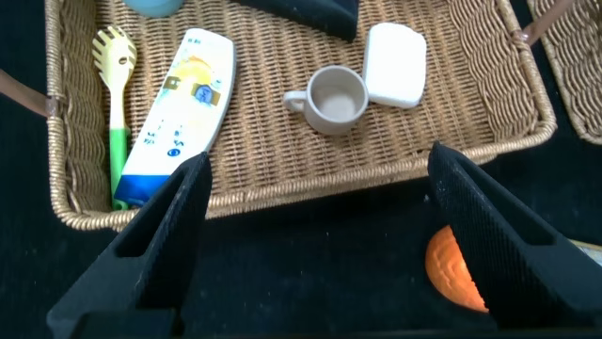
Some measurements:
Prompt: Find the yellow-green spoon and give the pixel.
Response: 113,92

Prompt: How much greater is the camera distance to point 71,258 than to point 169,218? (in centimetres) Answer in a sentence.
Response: The depth gap between point 169,218 and the farther point 71,258 is 17.3 centimetres.

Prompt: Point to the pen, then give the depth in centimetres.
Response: I don't see any pen in this image.

